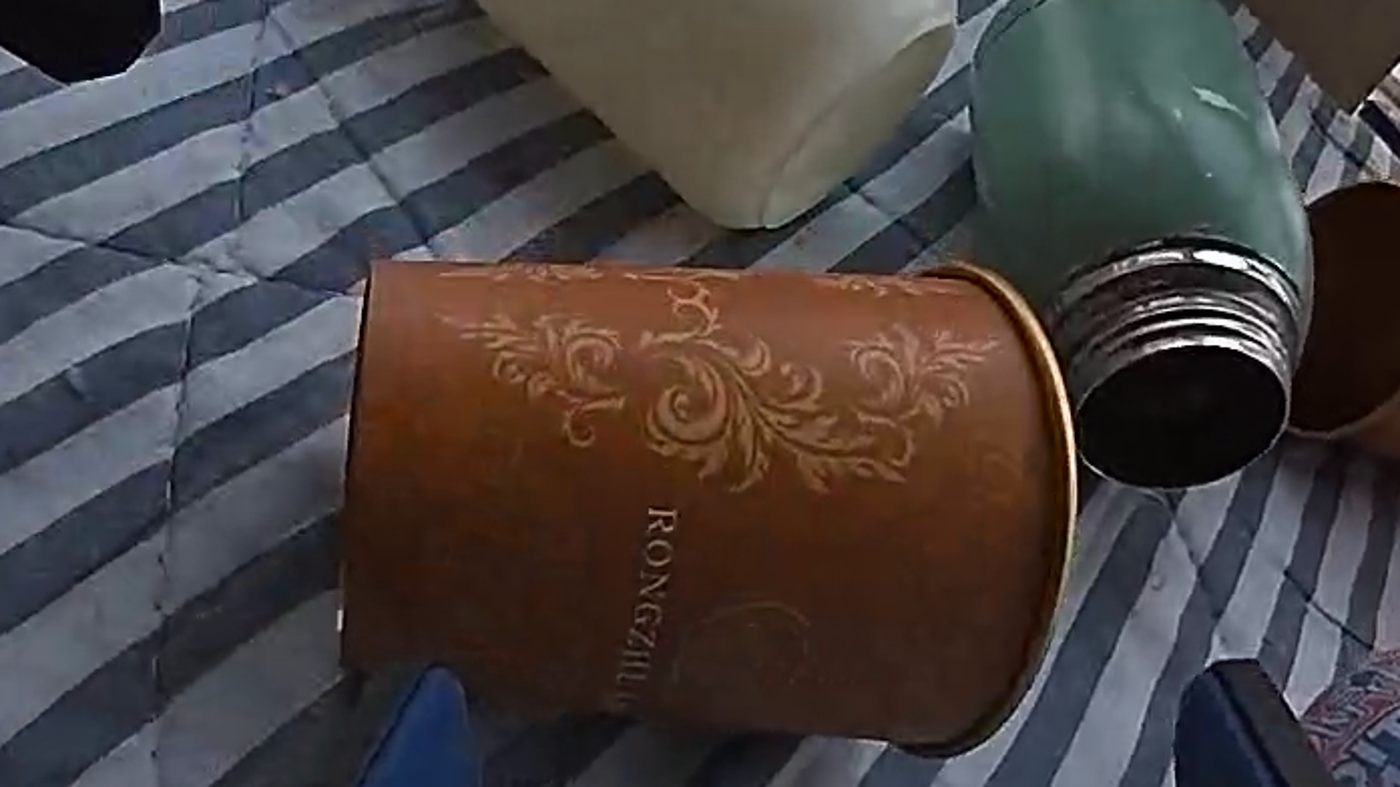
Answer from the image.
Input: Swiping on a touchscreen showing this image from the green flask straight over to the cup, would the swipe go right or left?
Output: left
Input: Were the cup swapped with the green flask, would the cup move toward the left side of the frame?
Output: no
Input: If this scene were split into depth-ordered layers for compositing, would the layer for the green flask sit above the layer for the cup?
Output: no
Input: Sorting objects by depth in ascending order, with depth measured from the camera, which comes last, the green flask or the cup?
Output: the green flask
